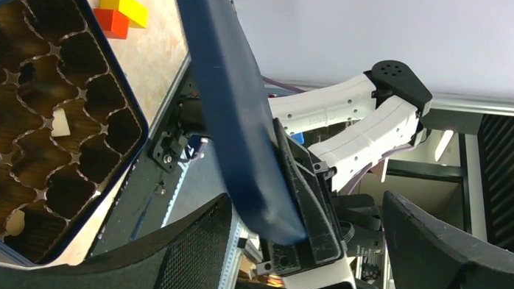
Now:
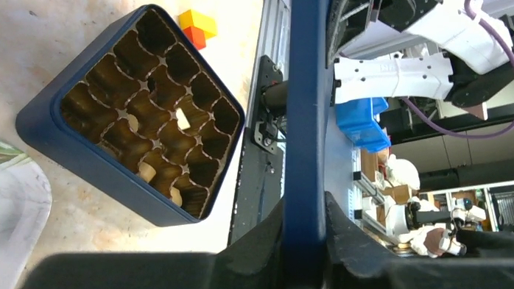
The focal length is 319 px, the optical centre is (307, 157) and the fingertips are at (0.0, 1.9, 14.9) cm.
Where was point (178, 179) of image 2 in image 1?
[27, 204]
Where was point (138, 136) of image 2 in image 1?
out of view
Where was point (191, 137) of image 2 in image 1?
[65, 151]
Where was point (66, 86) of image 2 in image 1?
out of view
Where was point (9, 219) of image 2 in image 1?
out of view
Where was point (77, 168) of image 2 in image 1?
out of view
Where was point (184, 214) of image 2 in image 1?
[12, 253]
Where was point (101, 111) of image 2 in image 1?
out of view
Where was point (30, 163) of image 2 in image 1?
out of view
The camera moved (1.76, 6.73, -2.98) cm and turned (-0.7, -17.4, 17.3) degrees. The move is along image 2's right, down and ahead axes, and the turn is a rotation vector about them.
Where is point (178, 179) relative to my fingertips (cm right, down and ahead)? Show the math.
In image 1: (27, 204)
Lens distortion: small
Corrected for the turn = (27, 204) rotated by (0.7, 17.4, -17.3) degrees = (185, 246)
Shift in y = 246 - 179 = 67 px
Pixels from centre = 246 - 157 = 89 px
Depth = (focal length · move down - pixels from centre · move ahead) / shift = (319 · 6.73 - 89 · (-2.98)) / 67 = (2146.87 - (-265.22)) / 67 = 2412.09 / 67 = 36.0 cm
Right of the camera = (x - centre x) · depth / focal length = (178 - 307) · 36.0 / 319 = -14.6 cm
Down from the camera = (y - centre y) · depth / focal length = (179 - 157) · 36.0 / 319 = 2.5 cm
Offset = (right, down, depth) - fingertips = (-14.6, 2.5, 36.0) - (0.0, 1.9, 14.9) = (-14.6, 0.6, 21.1) cm
Would the fingertips close on that exact spot? no
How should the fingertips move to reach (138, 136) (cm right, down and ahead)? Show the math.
In image 1: out of view, so can't triangulate
Depth by eye ≈ 31.6 cm
Right of the camera ≈ -16.9 cm
Down from the camera ≈ -2.1 cm
Offset = (right, down, depth) - fingertips = (-16.9, -2.1, 31.6) - (0.0, 1.9, 14.9) = (-16.9, -4.0, 16.7) cm
Would the fingertips close on that exact spot? no
